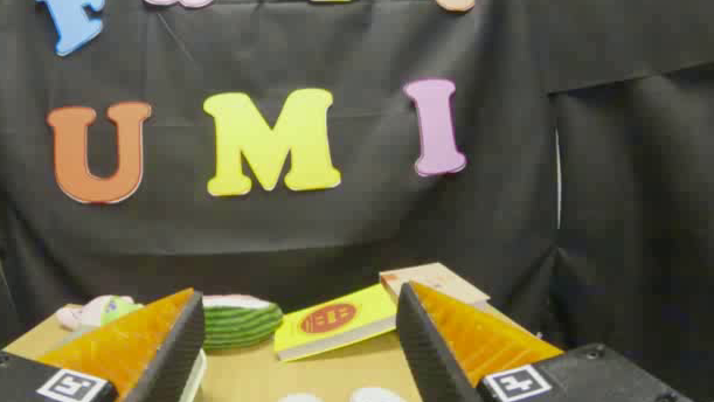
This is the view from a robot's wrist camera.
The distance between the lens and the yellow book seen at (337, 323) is 0.775 meters.
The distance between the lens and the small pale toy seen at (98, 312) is 0.643 meters.
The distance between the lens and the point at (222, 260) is 0.953 meters.
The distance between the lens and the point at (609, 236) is 1.000 meters.
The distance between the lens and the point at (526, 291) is 1.241 meters.
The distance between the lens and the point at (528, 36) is 1.097 meters.
